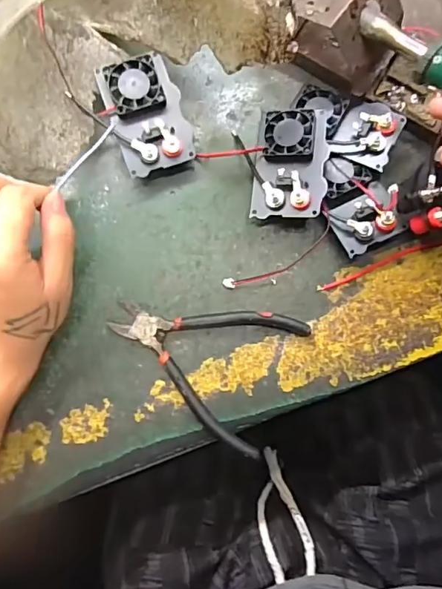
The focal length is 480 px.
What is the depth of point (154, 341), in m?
0.356
